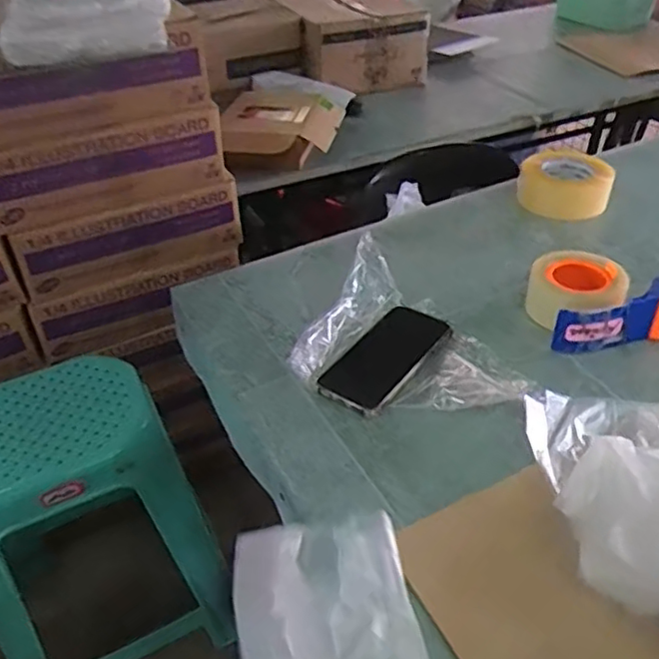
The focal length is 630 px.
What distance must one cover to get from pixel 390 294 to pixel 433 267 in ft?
0.405

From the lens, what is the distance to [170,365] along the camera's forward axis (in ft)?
4.849

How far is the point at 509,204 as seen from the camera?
0.973 metres

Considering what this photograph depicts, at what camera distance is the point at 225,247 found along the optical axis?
54.14 inches

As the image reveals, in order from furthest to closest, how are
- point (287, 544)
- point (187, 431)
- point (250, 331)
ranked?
point (187, 431), point (250, 331), point (287, 544)

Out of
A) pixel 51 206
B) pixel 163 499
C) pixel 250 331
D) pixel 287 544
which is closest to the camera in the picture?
pixel 287 544

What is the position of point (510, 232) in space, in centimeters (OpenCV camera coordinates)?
(26.5, -14.2, 92.1)

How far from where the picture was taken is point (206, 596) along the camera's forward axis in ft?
4.327

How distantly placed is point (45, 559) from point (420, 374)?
1356 mm

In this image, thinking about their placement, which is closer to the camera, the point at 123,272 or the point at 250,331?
the point at 250,331

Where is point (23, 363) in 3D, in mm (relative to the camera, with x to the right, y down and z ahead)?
(-645, 73, 1326)

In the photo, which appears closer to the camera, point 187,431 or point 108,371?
point 108,371

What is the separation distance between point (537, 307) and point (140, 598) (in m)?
1.465

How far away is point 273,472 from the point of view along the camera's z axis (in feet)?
2.021

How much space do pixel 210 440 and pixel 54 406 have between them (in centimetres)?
57.8

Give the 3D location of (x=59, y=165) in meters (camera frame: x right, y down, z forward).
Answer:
(-0.546, -0.332, 1.272)

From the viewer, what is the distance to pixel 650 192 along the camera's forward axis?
1.049m

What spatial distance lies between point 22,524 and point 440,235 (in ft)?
2.619

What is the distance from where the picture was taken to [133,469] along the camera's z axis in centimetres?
103.5

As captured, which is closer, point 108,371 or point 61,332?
point 108,371

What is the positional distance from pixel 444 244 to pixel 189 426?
952 millimetres

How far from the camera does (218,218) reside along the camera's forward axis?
131.7cm

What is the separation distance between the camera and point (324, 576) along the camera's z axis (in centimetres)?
45.6
